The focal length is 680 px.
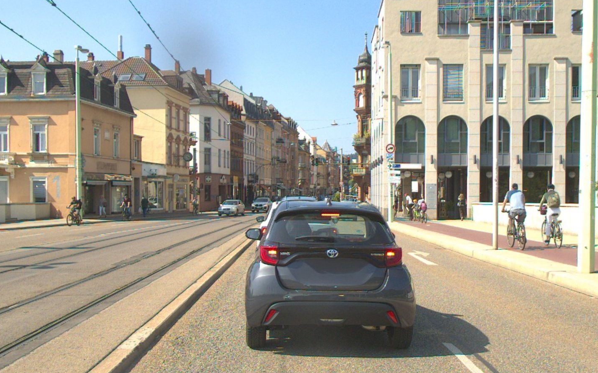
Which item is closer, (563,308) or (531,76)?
(563,308)

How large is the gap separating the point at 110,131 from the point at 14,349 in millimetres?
49497

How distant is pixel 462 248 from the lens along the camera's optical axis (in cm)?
2039

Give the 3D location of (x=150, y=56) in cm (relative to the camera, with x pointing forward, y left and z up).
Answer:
(7290, 1579, 1318)

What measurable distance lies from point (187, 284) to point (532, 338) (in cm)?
578

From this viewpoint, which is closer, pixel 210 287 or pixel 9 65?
pixel 210 287

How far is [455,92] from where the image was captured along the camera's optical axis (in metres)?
45.6

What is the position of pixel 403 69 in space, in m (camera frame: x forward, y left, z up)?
(46.32, -7.15, 7.63)

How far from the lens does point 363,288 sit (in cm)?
661

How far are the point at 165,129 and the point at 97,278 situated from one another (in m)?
56.4

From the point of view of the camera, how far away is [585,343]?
24.3ft

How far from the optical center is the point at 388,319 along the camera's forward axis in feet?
21.6

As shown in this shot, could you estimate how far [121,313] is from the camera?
28.3ft

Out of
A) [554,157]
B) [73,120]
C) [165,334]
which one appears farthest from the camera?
[73,120]

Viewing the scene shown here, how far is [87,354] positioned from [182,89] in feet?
222

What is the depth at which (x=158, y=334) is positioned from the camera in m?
7.41

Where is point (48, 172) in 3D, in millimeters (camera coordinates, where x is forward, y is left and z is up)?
(48316, 17645, 959)

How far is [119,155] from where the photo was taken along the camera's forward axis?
5603 cm

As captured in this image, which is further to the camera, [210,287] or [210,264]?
[210,264]

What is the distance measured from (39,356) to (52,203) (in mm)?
44468

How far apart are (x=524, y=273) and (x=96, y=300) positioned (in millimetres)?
9086

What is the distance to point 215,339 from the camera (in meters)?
7.45

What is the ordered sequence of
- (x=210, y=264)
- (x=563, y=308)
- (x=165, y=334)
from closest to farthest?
(x=165, y=334)
(x=563, y=308)
(x=210, y=264)
